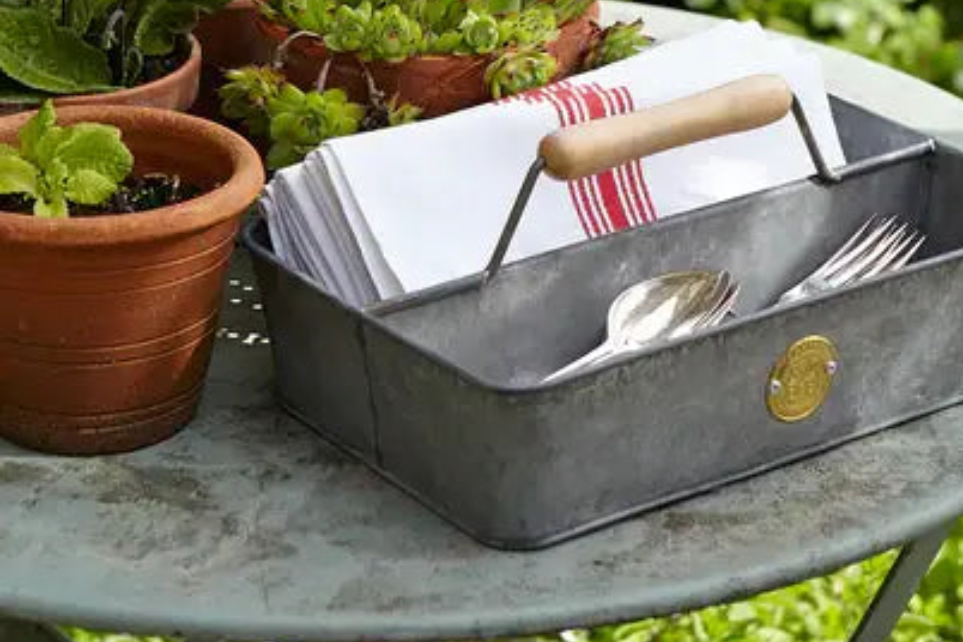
1. How far is it from the wooden handle grip at (664, 128) over to the silver spoon at (659, 312) (cm)?
8
2. What's the distance from my viewpoint to the red striped tea towel at (492, 147) (cm)?
145
3. Length of the wooden handle grip at (664, 128) (longest side) (cm)?
11
4. What's the spatial distance between the red striped tea towel at (492, 147) and the brass medallion at (801, 379) (cm)?
19
